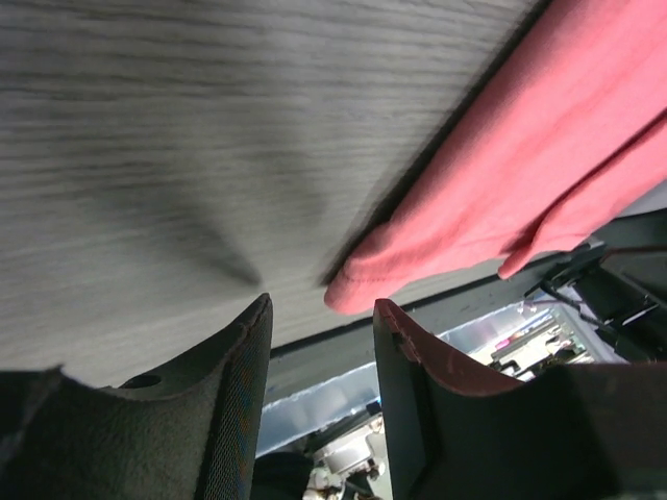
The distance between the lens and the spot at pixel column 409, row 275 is 7 inches.
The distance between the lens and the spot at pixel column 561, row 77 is 4 inches.
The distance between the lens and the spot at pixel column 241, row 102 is 3 inches.
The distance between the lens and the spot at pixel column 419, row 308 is 12 inches.
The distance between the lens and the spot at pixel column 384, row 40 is 3 inches.
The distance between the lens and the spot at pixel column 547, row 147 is 6 inches.
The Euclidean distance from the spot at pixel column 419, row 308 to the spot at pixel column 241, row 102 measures 10 inches.
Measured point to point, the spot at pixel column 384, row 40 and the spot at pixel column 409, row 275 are 4 inches apart.
